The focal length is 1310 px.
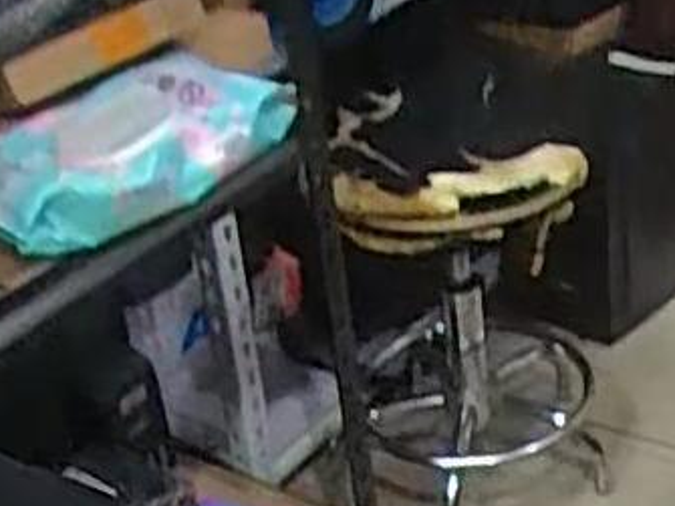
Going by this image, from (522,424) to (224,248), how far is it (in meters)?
0.47

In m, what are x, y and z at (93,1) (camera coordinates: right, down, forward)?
(-0.220, -0.228, 1.223)

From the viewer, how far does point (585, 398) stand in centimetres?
173.0

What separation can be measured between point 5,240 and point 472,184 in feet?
1.78

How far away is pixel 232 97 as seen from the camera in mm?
1091

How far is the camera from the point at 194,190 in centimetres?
102.2

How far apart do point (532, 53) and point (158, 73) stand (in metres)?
0.94

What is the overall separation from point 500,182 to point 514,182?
0.054ft

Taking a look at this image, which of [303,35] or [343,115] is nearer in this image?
[303,35]

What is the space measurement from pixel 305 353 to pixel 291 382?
7.3 centimetres

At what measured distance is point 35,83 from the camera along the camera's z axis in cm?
112.3

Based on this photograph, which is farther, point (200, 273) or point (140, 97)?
point (200, 273)

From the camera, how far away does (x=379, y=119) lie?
155.4 centimetres

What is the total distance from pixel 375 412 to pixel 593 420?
31.6 centimetres

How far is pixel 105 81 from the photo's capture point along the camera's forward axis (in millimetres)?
1122

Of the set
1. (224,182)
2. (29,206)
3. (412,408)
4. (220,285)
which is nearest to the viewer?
(29,206)

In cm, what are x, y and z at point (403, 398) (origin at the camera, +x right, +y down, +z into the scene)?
(8.7, 19.0, 172.0)

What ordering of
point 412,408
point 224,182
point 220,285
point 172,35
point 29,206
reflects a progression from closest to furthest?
point 29,206 < point 224,182 < point 172,35 < point 220,285 < point 412,408

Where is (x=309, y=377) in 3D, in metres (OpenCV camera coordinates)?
(-0.037, 0.166, 1.753)

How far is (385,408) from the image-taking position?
168.5 centimetres

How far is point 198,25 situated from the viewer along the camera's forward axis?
1218mm

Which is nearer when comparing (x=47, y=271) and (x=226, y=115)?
(x=47, y=271)

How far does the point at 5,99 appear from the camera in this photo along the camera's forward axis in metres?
1.10
